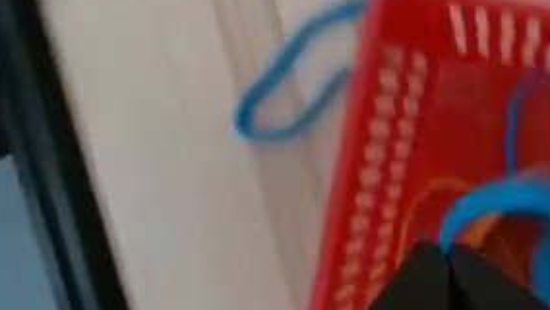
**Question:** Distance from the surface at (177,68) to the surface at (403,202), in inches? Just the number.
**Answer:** 3.9

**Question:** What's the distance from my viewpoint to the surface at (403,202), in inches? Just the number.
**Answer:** 8.4

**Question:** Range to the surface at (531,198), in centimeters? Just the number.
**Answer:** 19.4

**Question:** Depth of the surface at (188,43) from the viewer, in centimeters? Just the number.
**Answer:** 24.3

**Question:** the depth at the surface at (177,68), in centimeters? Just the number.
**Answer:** 24.6

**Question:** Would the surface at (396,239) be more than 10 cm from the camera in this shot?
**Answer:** yes

